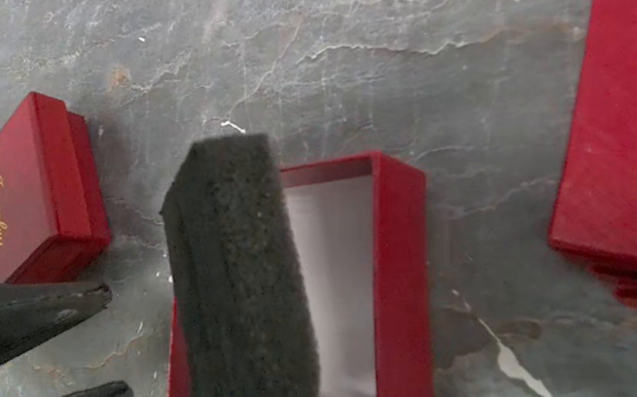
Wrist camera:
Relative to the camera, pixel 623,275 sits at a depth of 12.3 centimetres.
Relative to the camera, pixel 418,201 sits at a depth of 16.3 centimetres.
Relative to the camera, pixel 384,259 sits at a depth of 14.0 centimetres.
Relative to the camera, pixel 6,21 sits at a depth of 37.1 centimetres.
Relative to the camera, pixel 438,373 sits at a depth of 15.8 centimetres.
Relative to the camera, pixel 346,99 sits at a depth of 18.9 centimetres.
